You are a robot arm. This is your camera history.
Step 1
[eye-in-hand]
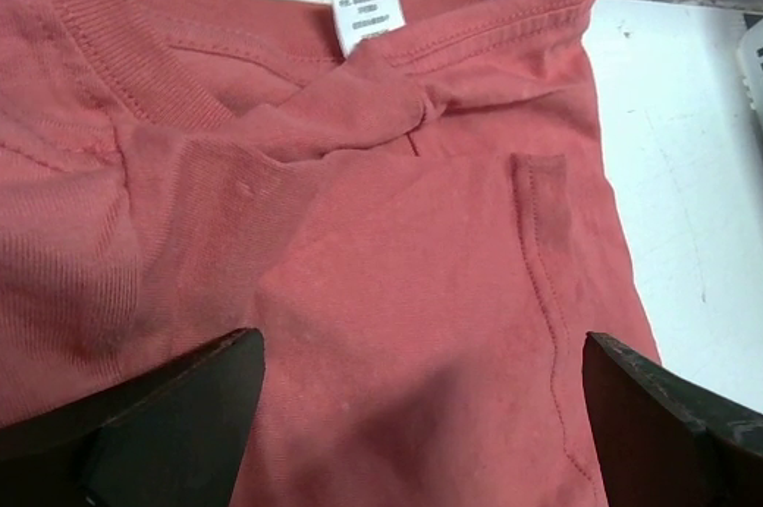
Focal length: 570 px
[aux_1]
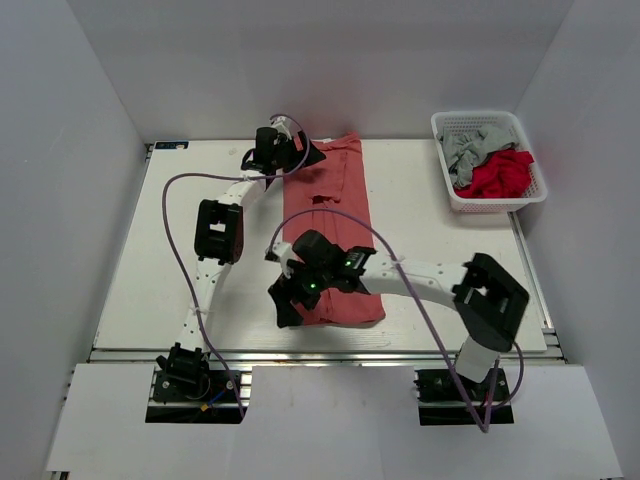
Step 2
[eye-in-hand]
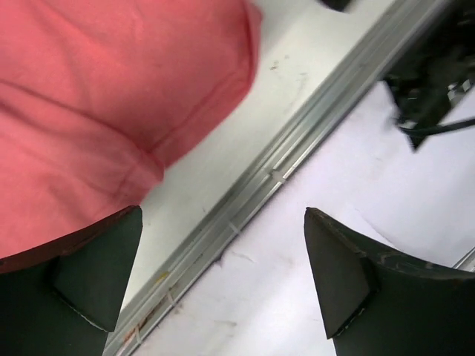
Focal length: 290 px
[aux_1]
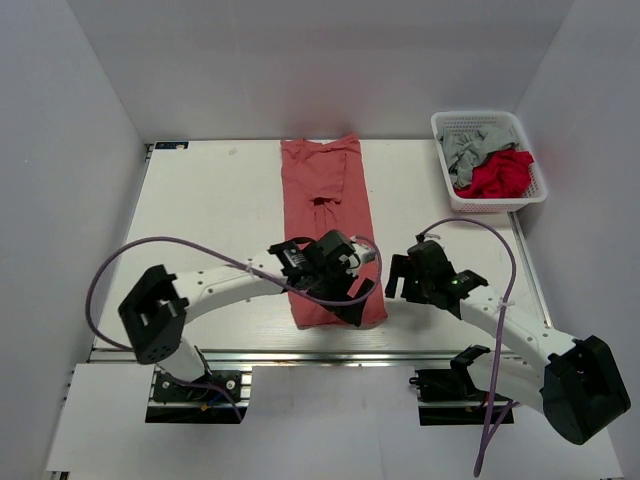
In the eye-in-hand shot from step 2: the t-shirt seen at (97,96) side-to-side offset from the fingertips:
Left by 83 millimeters.
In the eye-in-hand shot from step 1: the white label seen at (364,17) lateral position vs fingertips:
Left by 22 millimeters.
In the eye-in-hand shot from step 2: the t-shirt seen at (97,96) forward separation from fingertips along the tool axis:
74 millimeters.
